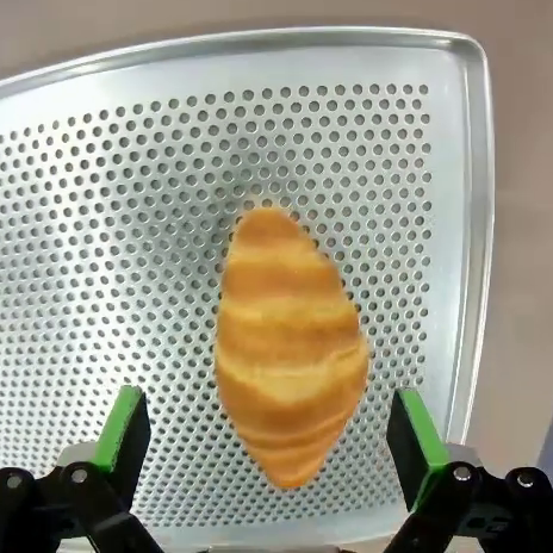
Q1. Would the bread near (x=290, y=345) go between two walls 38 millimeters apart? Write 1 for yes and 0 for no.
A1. 0

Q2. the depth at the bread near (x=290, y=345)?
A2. Looks like 166 millimeters.

